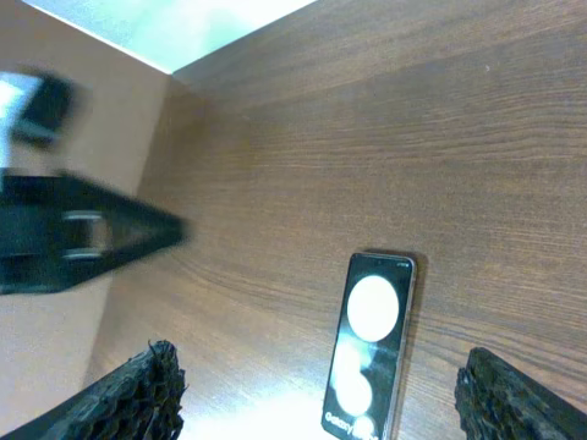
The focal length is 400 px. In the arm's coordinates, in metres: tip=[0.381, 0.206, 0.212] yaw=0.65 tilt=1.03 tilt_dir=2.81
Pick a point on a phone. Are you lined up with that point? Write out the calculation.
Phone: at (361, 390)
Where the gripper would land if it went straight down: (567, 369)
Offset right in the picture ≈ -0.160 m
Offset up in the picture ≈ -0.017 m
Picture right, in the arm's axes = (cos(yaw), sin(yaw)) = (cos(0.65), sin(0.65)) = (0.796, 0.605)
Picture up, in the arm's axes = (-sin(yaw), cos(yaw)) = (-0.605, 0.796)
Move = offset right * picture right + offset up * picture up = -0.160 * (0.796, 0.605) + (-0.017) * (-0.605, 0.796) = (-0.117, -0.110) m
Goal = tip + move = (0.381, 0.206) + (-0.117, -0.110) = (0.264, 0.096) m
Distance to move = sqrt((-0.117)^2 + (-0.110)^2) = 0.161 m
Lined up (within 0.02 m)? 0.161 >= 0.02, so no
